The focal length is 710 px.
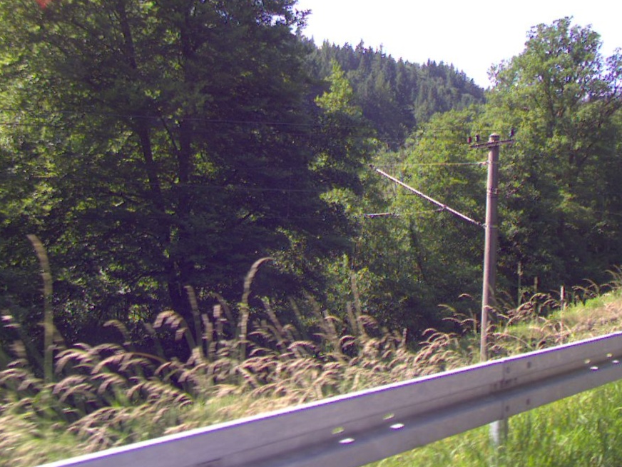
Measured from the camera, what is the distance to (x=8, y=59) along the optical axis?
2907 cm

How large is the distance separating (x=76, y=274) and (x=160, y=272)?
3.15 metres

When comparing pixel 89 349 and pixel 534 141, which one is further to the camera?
pixel 534 141

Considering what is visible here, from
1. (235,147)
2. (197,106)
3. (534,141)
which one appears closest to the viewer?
(197,106)

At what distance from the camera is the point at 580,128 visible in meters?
79.6

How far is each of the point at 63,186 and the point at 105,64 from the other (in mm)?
5496

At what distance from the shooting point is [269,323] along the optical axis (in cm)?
2853

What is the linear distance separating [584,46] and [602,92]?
5.50 metres

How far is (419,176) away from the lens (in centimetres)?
5754

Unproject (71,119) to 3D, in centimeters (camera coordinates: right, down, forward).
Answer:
(-968, -442, 2784)

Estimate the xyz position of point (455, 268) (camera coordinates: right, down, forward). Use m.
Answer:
(10.63, 2.48, 53.58)

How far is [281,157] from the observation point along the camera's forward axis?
3153 cm

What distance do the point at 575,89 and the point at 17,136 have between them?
63.4 m

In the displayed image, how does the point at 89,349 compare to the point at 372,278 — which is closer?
the point at 89,349

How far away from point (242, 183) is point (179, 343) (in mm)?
7526

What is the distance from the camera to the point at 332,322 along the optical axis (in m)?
47.1

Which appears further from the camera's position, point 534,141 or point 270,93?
point 534,141

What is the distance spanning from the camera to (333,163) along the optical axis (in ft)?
125

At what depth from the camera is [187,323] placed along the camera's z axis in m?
28.4

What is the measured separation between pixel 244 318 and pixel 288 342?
3841 millimetres

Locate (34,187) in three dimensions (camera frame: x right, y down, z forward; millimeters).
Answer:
(-10658, -1708, 26512)

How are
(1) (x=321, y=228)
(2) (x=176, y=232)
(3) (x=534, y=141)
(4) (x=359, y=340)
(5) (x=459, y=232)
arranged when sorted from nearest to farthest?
(2) (x=176, y=232), (1) (x=321, y=228), (4) (x=359, y=340), (5) (x=459, y=232), (3) (x=534, y=141)

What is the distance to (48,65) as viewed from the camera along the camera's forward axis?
27924 millimetres
